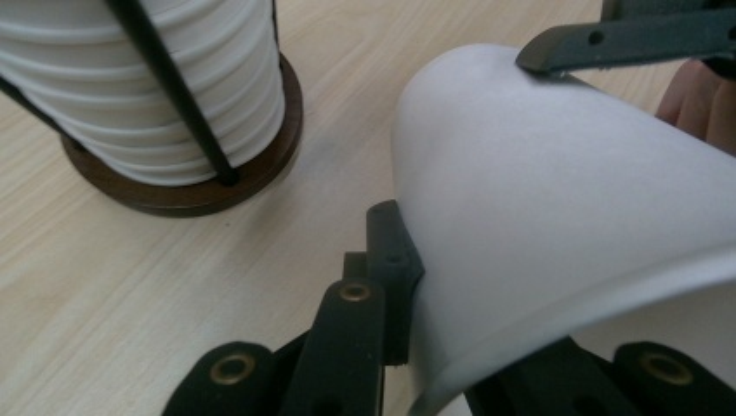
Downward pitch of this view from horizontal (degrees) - 67 deg
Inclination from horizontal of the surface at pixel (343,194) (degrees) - 0 deg
